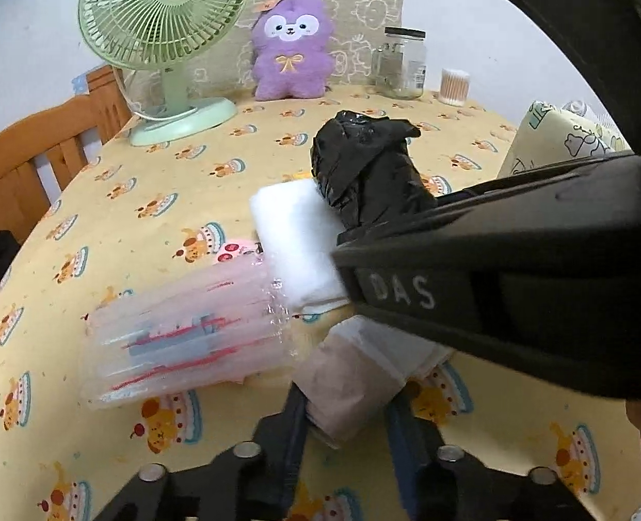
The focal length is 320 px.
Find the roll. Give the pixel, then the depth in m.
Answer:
(373, 166), 0.135 m

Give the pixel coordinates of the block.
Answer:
[294, 238]

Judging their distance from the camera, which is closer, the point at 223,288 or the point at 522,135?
the point at 223,288

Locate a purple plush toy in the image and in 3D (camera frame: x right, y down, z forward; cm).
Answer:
(289, 46), at (-5.7, -35.9, 44.1)

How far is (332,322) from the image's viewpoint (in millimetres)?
150

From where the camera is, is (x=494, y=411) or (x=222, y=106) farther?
(x=222, y=106)

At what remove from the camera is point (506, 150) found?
1.141ft

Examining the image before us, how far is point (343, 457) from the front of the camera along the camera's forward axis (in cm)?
10.1

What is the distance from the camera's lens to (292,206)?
0.160 meters

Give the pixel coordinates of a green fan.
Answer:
(167, 36)

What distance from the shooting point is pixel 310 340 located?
14.3 cm

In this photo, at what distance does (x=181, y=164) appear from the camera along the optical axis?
1.006 feet

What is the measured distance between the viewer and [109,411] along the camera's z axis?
0.113 m

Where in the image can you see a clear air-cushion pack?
(182, 342)

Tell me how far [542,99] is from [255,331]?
915 millimetres

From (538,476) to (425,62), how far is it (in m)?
0.615

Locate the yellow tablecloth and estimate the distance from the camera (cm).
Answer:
(135, 238), 21.2 cm

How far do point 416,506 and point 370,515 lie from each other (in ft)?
0.142

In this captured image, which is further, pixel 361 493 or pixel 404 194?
pixel 404 194

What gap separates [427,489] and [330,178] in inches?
5.38

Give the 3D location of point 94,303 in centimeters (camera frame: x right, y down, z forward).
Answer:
(-14.5, 2.1, 16.4)

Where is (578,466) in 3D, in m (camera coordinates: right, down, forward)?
(0.116, 0.087, 0.083)

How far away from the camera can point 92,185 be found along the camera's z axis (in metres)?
0.303
